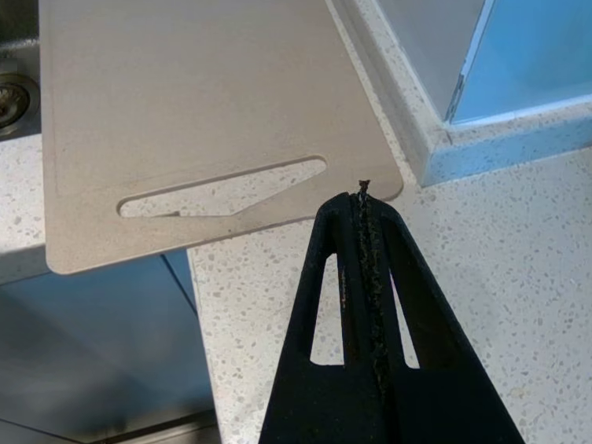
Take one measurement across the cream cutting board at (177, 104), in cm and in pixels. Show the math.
True size: about 25.3 cm
Endpoints: (42, 109), (367, 98)
Size in pixels = sqrt((367 - 42)^2 + (109 - 98)^2) = 325 px
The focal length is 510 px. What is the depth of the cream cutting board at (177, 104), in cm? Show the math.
Distance = focal length * true size / size in pixels = 510 * 25.3 / 325 = 39.7 cm
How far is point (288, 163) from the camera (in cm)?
36.5
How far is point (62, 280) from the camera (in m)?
0.38
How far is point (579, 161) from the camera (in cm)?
35.8
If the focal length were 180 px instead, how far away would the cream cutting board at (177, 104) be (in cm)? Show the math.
Distance = focal length * true size / size in pixels = 180 * 25.3 / 325 = 14.0 cm
